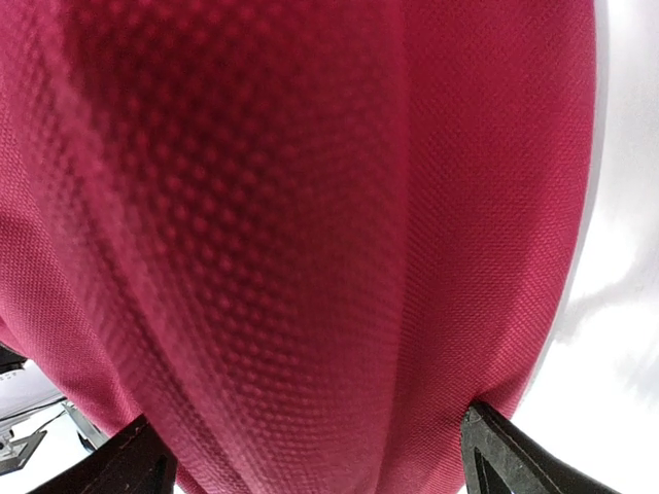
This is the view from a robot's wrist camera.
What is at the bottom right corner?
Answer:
It is a black gripper finger.
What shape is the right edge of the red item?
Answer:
It is a smooth curve that bulges outward to the right.
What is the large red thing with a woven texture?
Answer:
a piece of fabric
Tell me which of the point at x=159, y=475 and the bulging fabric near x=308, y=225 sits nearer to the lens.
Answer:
bulging fabric near x=308, y=225
